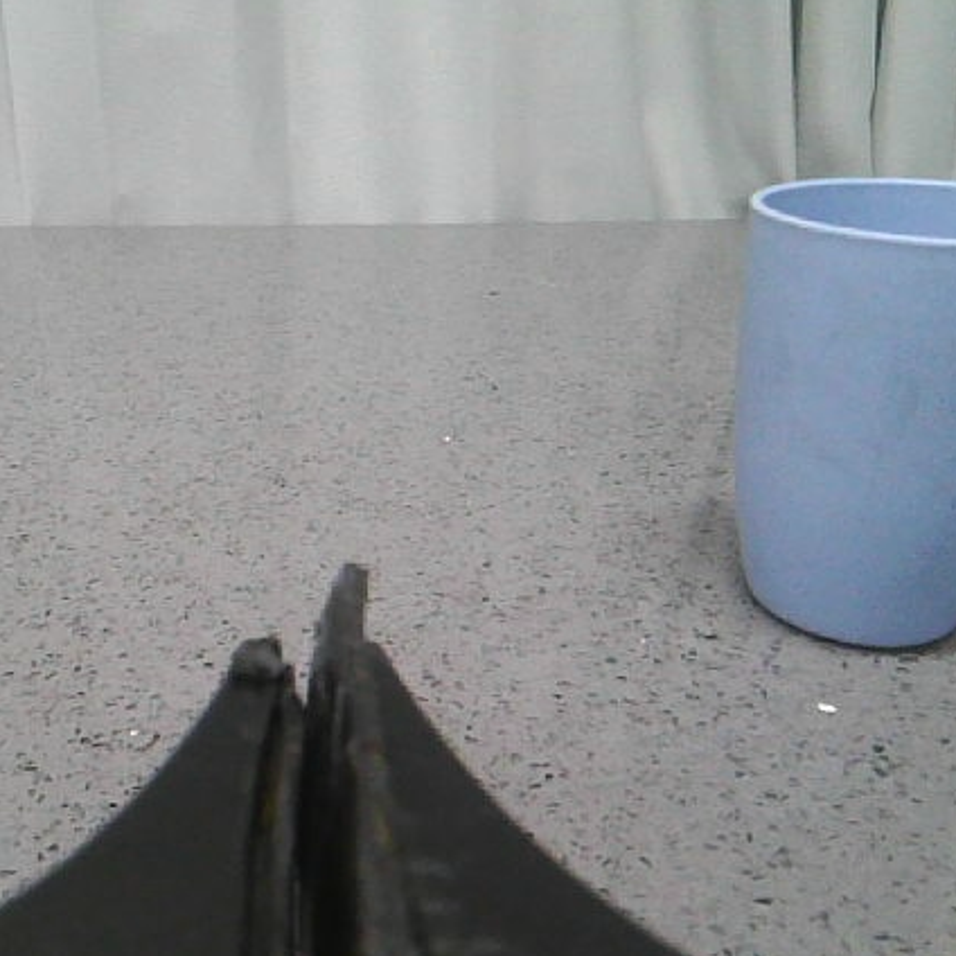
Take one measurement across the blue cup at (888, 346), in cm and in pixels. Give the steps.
Actual span ≈ 12.1 cm
Endpoints: (888, 181), (888, 645)
Span in pixels = 645 - 181 = 464 px
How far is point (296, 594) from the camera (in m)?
0.308
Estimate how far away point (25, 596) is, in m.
0.310
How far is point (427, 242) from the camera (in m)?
0.717
